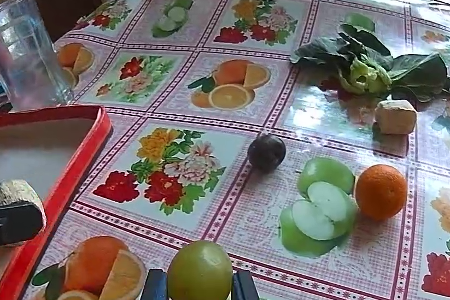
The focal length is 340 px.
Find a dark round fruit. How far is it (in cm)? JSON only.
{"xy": [265, 150], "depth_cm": 23.4}
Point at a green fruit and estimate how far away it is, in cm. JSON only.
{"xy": [198, 274], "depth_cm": 12.0}
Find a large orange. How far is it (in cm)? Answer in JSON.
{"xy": [380, 187], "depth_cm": 18.4}
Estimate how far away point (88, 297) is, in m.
0.201
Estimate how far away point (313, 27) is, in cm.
35.3
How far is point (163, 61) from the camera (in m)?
0.390
